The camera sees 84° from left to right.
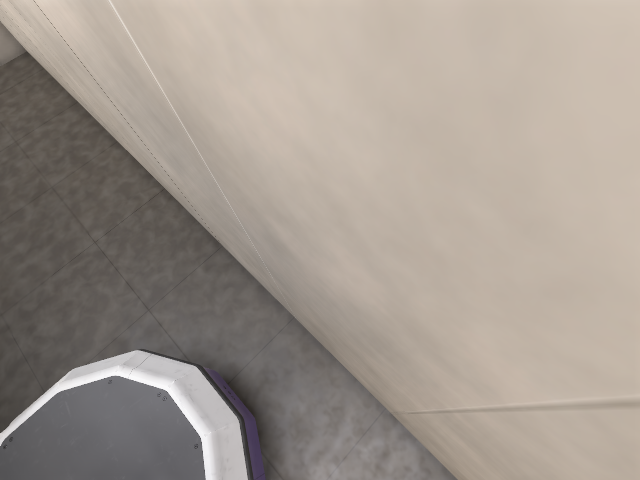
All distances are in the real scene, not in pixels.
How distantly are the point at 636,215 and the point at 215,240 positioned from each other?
3.917ft

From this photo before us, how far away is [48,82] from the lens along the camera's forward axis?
5.393ft

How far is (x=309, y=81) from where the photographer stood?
13.4cm

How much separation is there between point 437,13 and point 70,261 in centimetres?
143.3

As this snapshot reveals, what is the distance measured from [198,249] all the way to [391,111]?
115.7 cm

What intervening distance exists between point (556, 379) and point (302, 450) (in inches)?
35.29

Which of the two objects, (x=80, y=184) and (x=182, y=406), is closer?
(x=182, y=406)

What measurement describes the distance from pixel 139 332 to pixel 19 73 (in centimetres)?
152.7

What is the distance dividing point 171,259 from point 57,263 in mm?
403

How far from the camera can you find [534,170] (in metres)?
0.088

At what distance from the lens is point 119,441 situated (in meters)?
0.717

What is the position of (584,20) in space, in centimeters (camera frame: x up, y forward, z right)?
(3.7, 6.0, 4.5)

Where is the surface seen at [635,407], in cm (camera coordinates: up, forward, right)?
(-6.0, 12.7, 11.3)

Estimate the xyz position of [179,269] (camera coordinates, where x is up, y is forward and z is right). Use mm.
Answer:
(-96, 1157, -459)

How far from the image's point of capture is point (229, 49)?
163mm

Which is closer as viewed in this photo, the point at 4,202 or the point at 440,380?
the point at 440,380

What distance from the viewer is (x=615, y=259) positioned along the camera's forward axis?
0.089 m

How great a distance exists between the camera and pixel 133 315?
3.609 ft

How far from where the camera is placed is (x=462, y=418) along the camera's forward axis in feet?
1.132

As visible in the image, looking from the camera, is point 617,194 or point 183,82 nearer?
point 617,194

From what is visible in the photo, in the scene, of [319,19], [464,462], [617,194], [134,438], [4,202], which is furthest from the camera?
[4,202]

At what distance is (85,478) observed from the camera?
0.693 m

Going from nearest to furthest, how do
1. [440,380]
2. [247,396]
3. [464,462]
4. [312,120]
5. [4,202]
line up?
1. [312,120]
2. [440,380]
3. [464,462]
4. [247,396]
5. [4,202]
